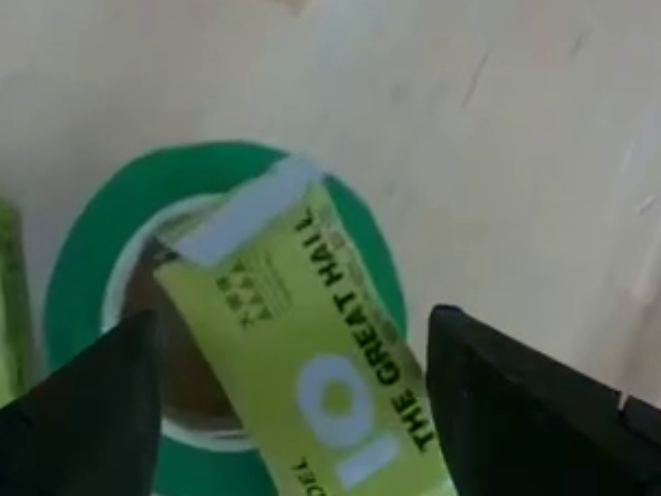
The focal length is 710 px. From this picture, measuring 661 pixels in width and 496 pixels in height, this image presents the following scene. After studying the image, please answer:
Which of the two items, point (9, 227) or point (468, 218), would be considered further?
point (468, 218)

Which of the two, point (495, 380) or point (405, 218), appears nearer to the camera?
point (495, 380)

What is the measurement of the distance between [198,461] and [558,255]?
9.9cm

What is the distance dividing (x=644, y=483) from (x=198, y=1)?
0.427 feet

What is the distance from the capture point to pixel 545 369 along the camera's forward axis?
0.286 ft

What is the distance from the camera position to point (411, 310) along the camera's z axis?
162 mm

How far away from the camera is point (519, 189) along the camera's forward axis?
17.2 cm

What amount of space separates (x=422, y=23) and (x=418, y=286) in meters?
0.061

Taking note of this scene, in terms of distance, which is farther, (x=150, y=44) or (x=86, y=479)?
(x=150, y=44)

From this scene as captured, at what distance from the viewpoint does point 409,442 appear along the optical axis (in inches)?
4.55

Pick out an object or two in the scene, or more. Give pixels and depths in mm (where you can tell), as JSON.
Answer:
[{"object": "yellow-green box", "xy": [310, 393]}, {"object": "green tape roll", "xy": [200, 461], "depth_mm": 118}]

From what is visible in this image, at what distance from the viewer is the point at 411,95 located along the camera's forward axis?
167 mm

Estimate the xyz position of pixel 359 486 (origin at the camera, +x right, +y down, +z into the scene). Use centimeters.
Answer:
(0.4, 3.7, 11.4)

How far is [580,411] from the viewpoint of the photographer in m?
0.076

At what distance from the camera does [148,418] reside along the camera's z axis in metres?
0.089

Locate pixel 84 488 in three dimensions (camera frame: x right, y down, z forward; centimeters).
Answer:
(-2.3, 2.2, 6.5)

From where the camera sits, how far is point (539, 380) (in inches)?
3.30

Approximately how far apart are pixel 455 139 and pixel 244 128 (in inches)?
1.94
